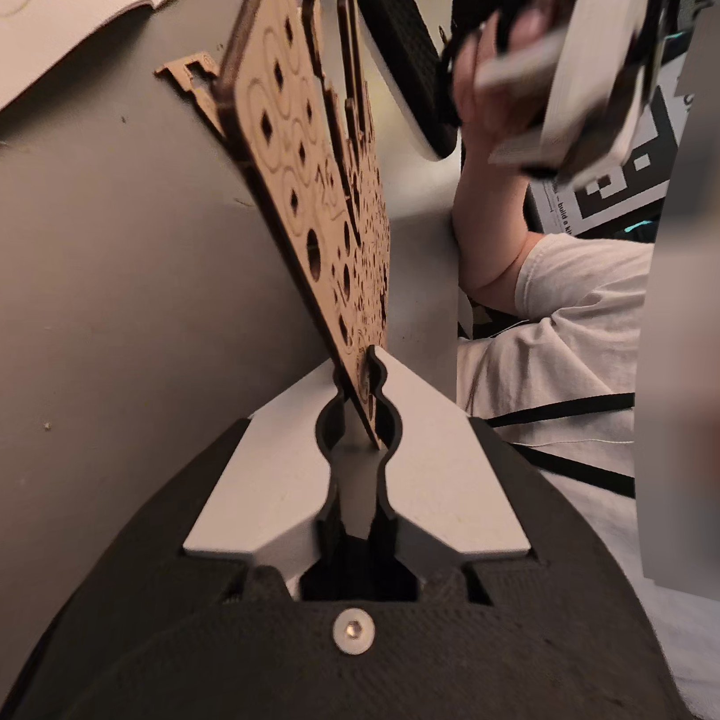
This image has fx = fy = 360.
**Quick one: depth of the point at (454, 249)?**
About 16 inches from the camera.

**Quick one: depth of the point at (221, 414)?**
About 5 inches from the camera.

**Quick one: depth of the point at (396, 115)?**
About 13 inches from the camera.

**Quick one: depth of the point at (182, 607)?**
About 2 inches from the camera.

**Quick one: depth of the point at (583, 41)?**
About 5 inches from the camera.

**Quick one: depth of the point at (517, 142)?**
About 8 inches from the camera.

